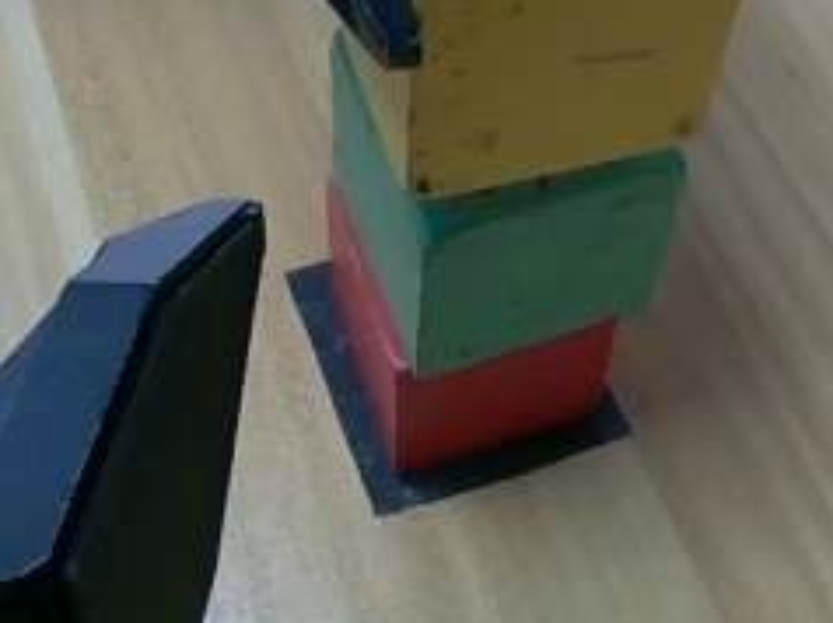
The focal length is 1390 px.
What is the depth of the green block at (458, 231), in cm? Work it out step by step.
Real span ~ 4.9 cm
Edge pixels: (346, 194), (648, 294)
Span in the image = sqrt((648 - 346)**2 + (294 - 194)**2) = 318 px
Distance = focal length * real span / span in the image = 1390 * 4.9 / 318 = 21.4 cm
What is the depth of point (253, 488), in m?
0.24
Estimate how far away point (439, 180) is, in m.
0.17
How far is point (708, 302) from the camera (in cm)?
27.6
